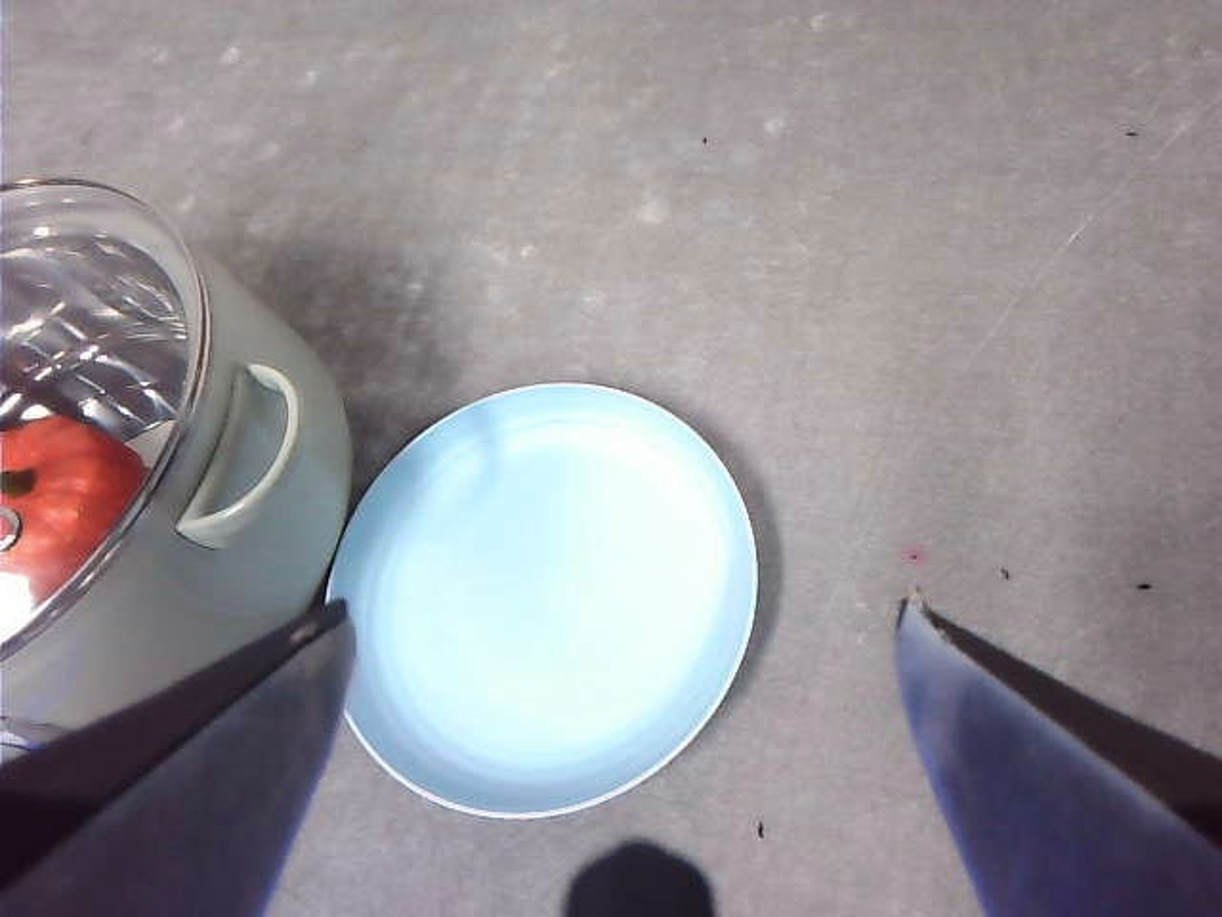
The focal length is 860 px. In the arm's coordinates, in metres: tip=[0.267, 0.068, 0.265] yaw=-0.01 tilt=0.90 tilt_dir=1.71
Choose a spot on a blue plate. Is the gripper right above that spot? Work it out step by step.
Blue plate: pixel (556, 595)
Where the gripper would land: (730, 822)
Offset right in the picture ≈ -0.076 m
Offset up in the picture ≈ 0.098 m
Picture right, in the arm's axes = (cos(yaw), sin(yaw)) = (cos(-0.01), sin(-0.01)) = (1.000, -0.010)
Picture up, in the arm's axes = (-sin(yaw), cos(yaw)) = (0.010, 1.000)
Move = offset right × picture right + offset up × picture up = -0.076 × (1.000, -0.010) + 0.098 × (0.010, 1.000) = (-0.075, 0.099) m
New position = tip + move = (0.267, 0.068) + (-0.075, 0.099) = (0.192, 0.167) m
Distance to move = √((-0.075)² + 0.099²) = 0.124 m
Lined up (within 0.02 m)? 0.124 ≥ 0.02, so no
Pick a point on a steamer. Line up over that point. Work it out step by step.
Steamer: pixel (251, 554)
Where the gripper would land: (730, 822)
Offset right in the picture ≈ -0.185 m
Offset up in the picture ≈ 0.093 m
Picture right, in the arm's axes = (cos(yaw), sin(yaw)) = (cos(-0.01), sin(-0.01)) = (1.000, -0.010)
Picture up, in the arm's axes = (-sin(yaw), cos(yaw)) = (0.010, 1.000)
Move = offset right × picture right + offset up × picture up = -0.185 × (1.000, -0.010) + 0.093 × (0.010, 1.000) = (-0.184, 0.095) m
New position = tip + move = (0.267, 0.068) + (-0.184, 0.095) = (0.083, 0.163) m
Distance to move = √((-0.184)² + 0.095²) = 0.207 m
Lined up before moving (within 0.02 m)? 0.207 ≥ 0.02, so no
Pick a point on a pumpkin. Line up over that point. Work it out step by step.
Pumpkin: pixel (67, 488)
Where the gripper would land: (730, 822)
Offset right in the picture ≈ -0.261 m
Offset up in the picture ≈ 0.119 m
Picture right, in the arm's axes = (cos(yaw), sin(yaw)) = (cos(-0.01), sin(-0.01)) = (1.000, -0.010)
Picture up, in the arm's axes = (-sin(yaw), cos(yaw)) = (0.010, 1.000)
Move = offset right × picture right + offset up × picture up = -0.261 × (1.000, -0.010) + 0.119 × (0.010, 1.000) = (-0.260, 0.122) m
New position = tip + move = (0.267, 0.068) + (-0.260, 0.122) = (0.007, 0.190) m
Distance to move = √((-0.260)² + 0.122²) = 0.287 m
Lined up before moving (within 0.02 m)? 0.287 ≥ 0.02, so no
